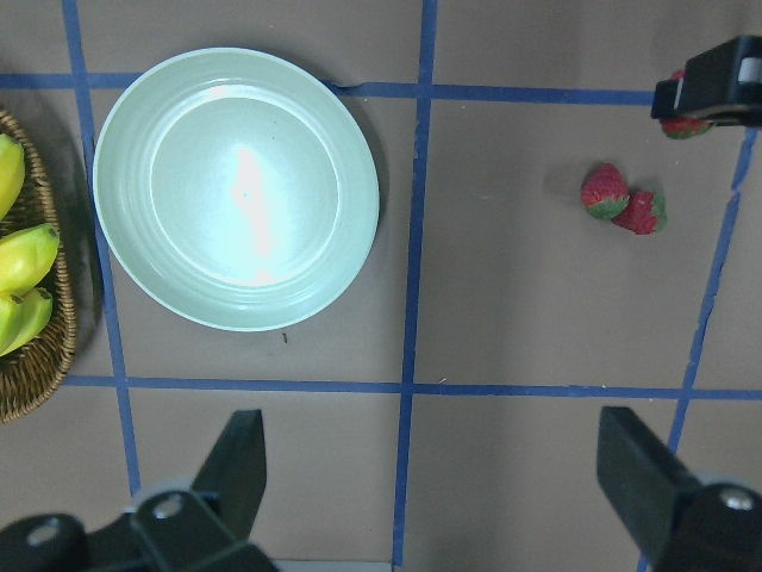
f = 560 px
**Question:** Up-down offset from the TCP line to the plate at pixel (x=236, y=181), per the wrist camera (meters)? Leave out the unit. Positive means up.
**Answer:** 0.061

**Question:** Up-down offset from the TCP line to the strawberry at pixel (x=604, y=190), per the wrist camera (meters)? Leave out the unit. Use signs: + is up.
**Answer:** 0.055

**Question:** Can you see if the strawberry at pixel (x=604, y=190) is left of the fingertips?
**Answer:** No.

**Question:** how much further forward from fingertips to the strawberry at pixel (x=604, y=190)
Answer in meters. Leave out the unit.
**Answer:** 0.249

